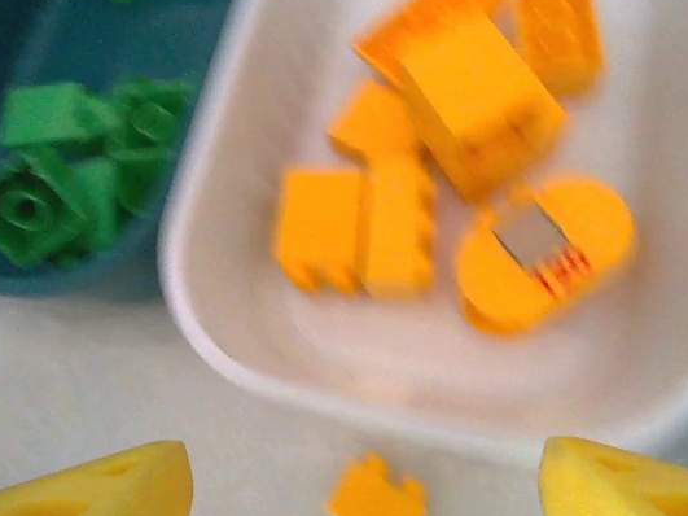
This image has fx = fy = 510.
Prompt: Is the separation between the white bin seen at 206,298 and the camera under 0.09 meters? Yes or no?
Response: No.

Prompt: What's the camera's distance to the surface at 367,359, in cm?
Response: Roughly 20.0 centimeters.

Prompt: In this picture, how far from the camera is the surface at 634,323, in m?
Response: Roughly 0.175 meters.

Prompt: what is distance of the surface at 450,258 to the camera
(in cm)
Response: Roughly 20.5 centimeters.

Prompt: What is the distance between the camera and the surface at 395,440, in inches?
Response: Roughly 7.5 inches.

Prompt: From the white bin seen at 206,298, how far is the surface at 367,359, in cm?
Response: Roughly 7.0 centimeters.

